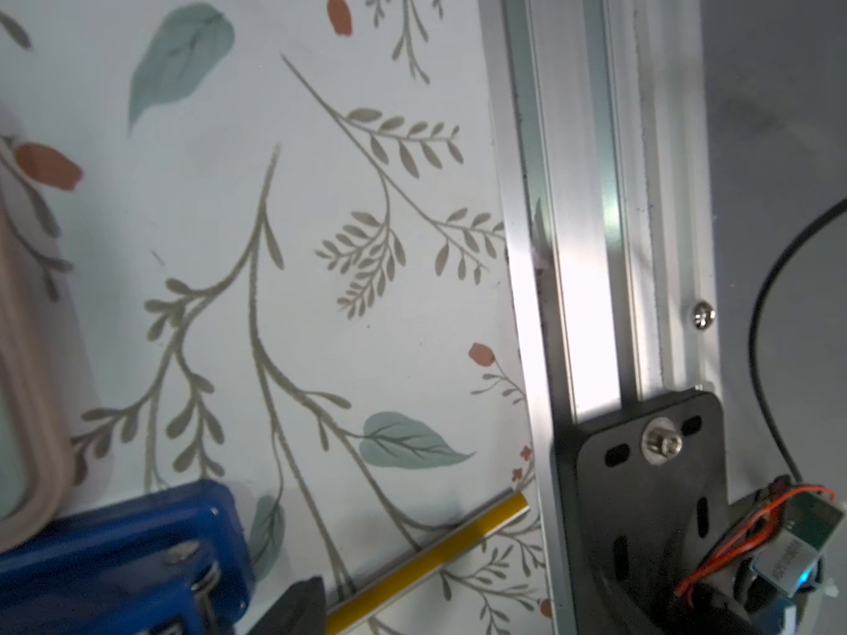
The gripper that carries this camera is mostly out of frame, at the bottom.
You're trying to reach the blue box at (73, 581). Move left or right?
left
